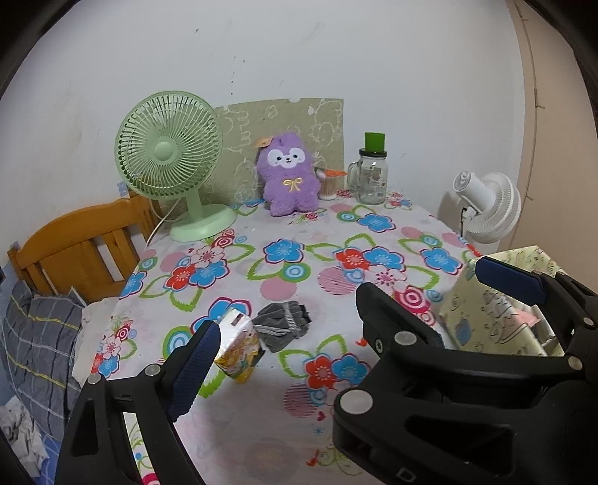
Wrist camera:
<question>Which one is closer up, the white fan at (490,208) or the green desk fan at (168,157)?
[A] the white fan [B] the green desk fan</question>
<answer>B</answer>
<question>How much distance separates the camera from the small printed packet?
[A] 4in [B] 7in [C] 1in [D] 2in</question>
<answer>B</answer>
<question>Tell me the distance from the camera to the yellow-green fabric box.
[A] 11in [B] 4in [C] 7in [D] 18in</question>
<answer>C</answer>
